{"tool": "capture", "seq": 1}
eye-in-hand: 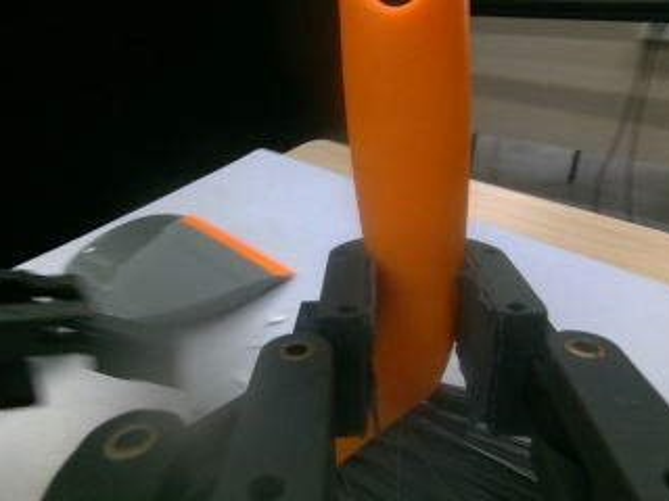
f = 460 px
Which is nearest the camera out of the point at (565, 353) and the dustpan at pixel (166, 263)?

the point at (565, 353)

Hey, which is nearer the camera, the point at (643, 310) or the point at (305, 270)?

the point at (643, 310)

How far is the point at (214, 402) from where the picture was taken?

approximately 30.8 centimeters

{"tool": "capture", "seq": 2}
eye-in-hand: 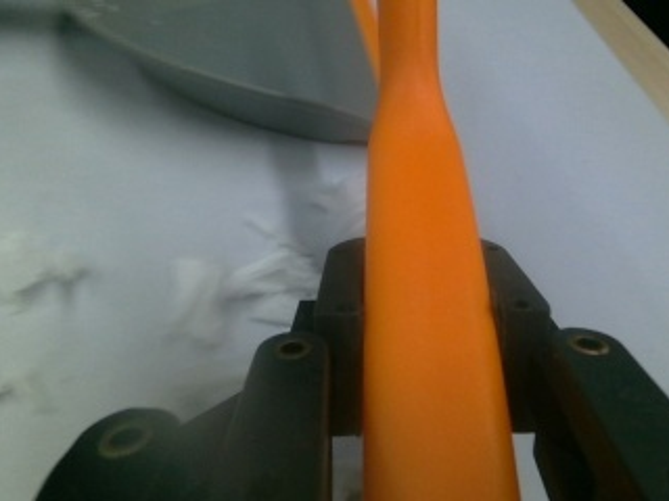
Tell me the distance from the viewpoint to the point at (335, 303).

approximately 8.2 centimeters

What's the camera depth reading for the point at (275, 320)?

approximately 14.6 centimeters

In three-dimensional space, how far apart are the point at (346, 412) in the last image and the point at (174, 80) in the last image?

approximately 15.7 centimeters

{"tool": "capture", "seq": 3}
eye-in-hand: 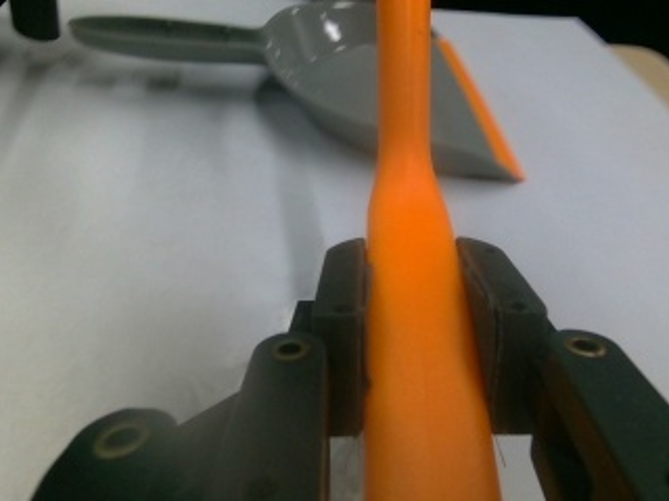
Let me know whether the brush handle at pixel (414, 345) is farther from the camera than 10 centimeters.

no

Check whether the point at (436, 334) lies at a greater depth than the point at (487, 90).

no

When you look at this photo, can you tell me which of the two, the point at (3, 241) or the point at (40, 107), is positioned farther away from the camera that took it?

the point at (40, 107)

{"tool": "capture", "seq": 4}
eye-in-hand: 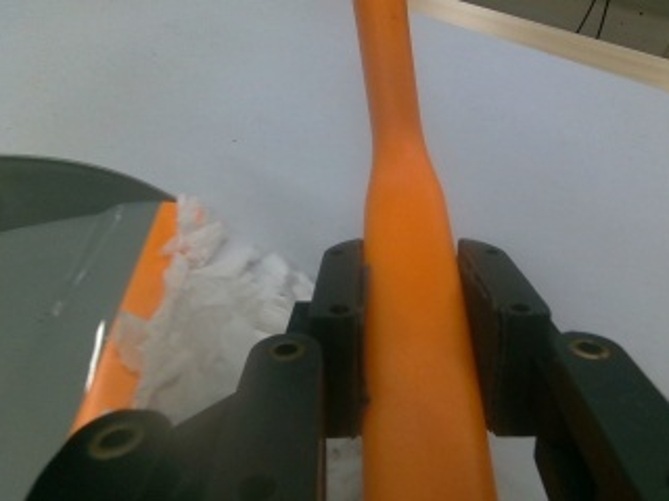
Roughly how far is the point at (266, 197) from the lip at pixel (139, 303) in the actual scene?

approximately 7.3 centimeters

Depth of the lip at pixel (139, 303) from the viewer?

approximately 17.5 centimeters

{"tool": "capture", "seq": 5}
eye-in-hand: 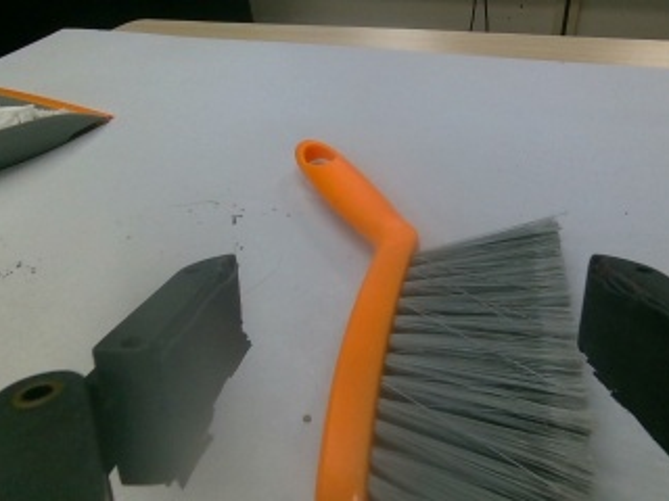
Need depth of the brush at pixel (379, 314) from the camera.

approximately 17.2 centimeters

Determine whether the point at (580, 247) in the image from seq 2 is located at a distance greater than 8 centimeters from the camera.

yes

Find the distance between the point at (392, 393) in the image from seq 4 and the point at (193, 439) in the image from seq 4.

approximately 3.2 centimeters

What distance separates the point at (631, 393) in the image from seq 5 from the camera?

approximately 7.7 centimeters

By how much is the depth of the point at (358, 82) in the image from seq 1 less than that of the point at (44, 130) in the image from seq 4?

17.5 centimeters

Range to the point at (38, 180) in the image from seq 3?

approximately 23.3 centimeters

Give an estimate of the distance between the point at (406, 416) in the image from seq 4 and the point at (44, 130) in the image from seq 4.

approximately 26.6 centimeters

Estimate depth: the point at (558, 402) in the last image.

approximately 13.8 centimeters

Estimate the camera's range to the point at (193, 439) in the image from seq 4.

approximately 6.4 centimeters

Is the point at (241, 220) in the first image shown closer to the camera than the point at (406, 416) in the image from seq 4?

no

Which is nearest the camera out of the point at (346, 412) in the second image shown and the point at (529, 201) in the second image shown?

the point at (346, 412) in the second image shown

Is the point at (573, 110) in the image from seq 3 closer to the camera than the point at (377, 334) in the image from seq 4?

no

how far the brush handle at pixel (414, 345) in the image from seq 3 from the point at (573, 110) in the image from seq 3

approximately 31.3 centimeters

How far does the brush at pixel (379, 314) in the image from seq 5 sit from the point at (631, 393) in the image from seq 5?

approximately 10.2 centimeters

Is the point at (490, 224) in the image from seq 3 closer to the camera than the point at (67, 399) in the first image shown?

yes

